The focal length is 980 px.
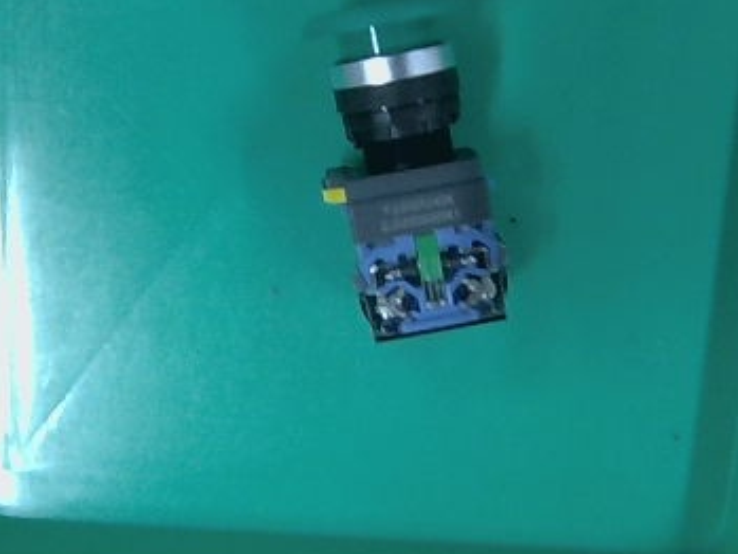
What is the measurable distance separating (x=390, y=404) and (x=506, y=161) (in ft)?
0.235

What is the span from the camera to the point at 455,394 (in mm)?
263

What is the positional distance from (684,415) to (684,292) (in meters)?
0.034

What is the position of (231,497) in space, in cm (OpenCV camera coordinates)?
(-3.7, 6.0, 27.0)

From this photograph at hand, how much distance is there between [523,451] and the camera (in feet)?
0.871

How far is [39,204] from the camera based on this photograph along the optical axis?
255 mm

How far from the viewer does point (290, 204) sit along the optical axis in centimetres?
25.5

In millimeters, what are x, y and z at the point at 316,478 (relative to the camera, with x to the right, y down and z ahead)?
(-14, 55, 268)

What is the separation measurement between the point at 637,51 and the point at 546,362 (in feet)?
0.274

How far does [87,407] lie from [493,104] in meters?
0.134

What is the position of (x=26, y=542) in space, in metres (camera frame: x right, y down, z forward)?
(-0.091, 0.071, 0.266)

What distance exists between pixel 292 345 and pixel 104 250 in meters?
0.054

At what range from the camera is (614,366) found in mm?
260

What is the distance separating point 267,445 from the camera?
26.7 centimetres

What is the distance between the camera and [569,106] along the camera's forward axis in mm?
248

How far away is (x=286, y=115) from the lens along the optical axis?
0.821 ft

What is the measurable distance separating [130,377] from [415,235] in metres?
0.090

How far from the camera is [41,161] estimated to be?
25.3cm
